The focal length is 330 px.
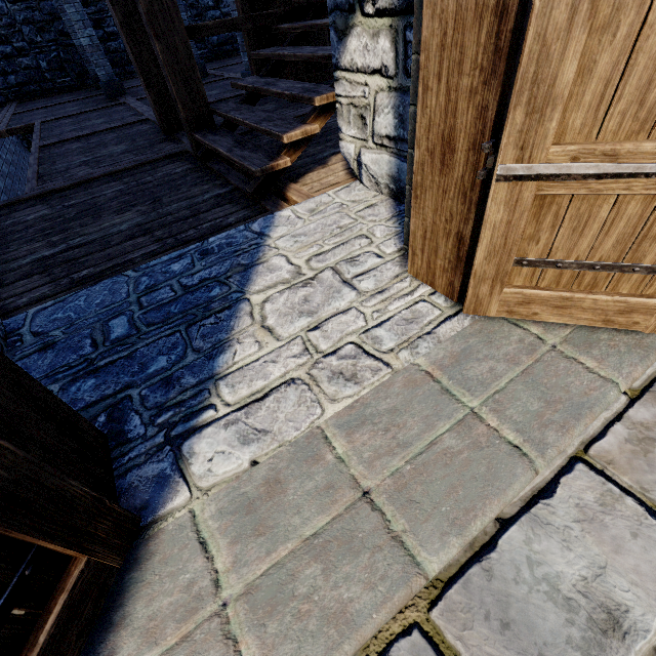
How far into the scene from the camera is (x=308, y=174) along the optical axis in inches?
135

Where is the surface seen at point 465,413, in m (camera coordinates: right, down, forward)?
(0.55, 0.34, 1.30)

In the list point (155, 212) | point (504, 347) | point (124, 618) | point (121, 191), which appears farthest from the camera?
point (121, 191)

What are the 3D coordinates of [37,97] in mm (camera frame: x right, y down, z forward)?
(-10271, -8134, 11594)

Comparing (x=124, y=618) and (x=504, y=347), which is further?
(x=504, y=347)

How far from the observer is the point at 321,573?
3.26ft

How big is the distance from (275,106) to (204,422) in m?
6.40

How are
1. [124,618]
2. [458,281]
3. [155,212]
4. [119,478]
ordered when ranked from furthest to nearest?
1. [155,212]
2. [458,281]
3. [119,478]
4. [124,618]

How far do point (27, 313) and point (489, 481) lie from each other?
112 inches

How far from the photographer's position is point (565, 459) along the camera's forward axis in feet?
3.92

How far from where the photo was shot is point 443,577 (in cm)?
101

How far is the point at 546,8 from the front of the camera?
81 cm

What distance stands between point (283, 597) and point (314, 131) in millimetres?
3114

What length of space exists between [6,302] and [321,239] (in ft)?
7.64

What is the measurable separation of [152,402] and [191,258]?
1248mm

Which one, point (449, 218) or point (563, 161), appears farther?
point (449, 218)

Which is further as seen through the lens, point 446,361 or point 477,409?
point 446,361

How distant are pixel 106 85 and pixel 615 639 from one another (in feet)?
42.7

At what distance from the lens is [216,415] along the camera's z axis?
144 centimetres

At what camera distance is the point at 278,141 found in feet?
14.4

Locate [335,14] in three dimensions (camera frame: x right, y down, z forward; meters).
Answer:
(0.05, -2.18, 2.28)

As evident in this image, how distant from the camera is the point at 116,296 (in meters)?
2.19

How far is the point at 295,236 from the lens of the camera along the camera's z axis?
2.47 meters
